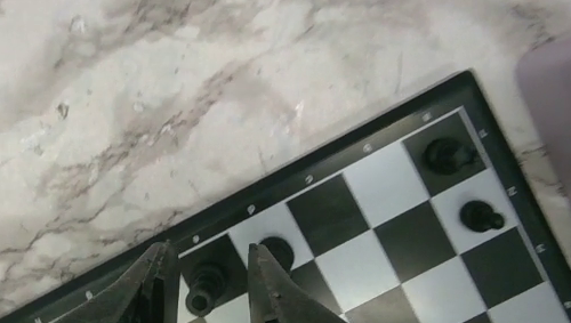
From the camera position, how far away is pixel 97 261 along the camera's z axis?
258 mm

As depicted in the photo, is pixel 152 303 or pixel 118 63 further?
pixel 118 63

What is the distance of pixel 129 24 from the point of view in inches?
10.07

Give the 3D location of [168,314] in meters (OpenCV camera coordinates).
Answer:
(-0.029, 0.038, 0.118)

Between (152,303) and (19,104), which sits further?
(19,104)

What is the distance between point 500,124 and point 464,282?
0.258 feet

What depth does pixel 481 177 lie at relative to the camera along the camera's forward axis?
0.251 metres

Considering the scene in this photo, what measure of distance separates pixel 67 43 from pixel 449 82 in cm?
19.4

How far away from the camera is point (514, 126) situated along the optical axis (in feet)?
0.878

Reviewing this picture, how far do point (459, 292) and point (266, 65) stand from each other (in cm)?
15.0

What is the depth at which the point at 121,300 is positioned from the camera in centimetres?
9.3

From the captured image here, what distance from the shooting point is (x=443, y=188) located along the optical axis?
250 millimetres

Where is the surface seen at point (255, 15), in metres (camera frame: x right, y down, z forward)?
(-0.016, -0.075, 0.259)

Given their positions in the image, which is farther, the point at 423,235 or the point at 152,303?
the point at 423,235

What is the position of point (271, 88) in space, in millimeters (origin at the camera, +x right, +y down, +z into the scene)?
(-8, -38, 261)

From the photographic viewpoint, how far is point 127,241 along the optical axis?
25.9 cm

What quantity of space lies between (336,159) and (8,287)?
19.1 centimetres

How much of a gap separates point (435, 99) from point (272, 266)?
158mm

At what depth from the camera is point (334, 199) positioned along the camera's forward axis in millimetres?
247

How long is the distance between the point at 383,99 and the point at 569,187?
0.102 m

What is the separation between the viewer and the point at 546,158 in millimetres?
270
